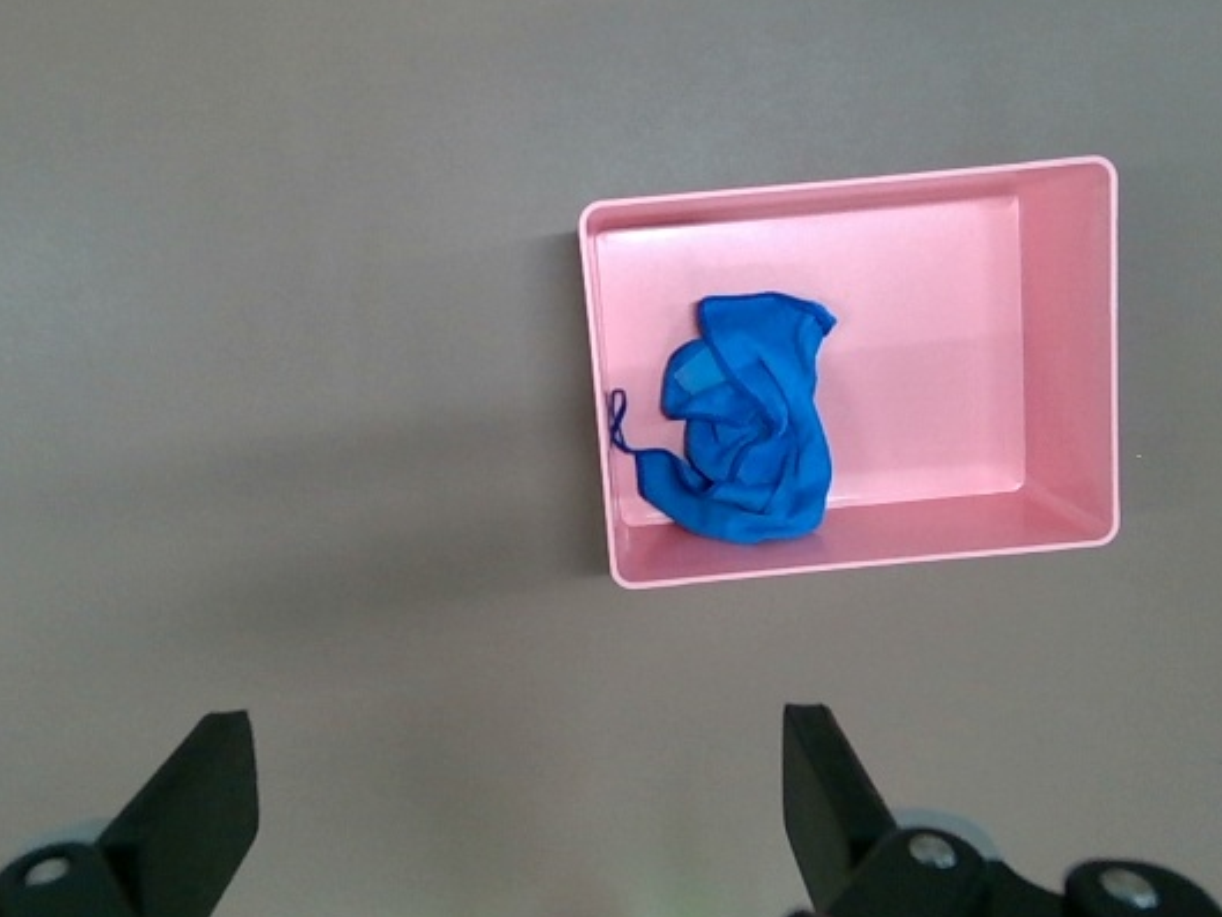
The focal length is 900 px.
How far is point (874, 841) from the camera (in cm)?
11.3
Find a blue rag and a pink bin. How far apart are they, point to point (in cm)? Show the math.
Blue rag: at (749, 486), depth: about 60.8 cm
Pink bin: at (966, 280), depth: about 63.6 cm
Offset in the image plane: about 21.6 cm
Depth offset = 63.6 - 60.8 = 2.8 cm
Distance = sqrt(offset in the image plane^2 + depth offset^2) = sqrt(21.6^2 + 2.8^2) = 21.8 cm
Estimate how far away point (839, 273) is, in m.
0.64
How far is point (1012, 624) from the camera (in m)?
0.68
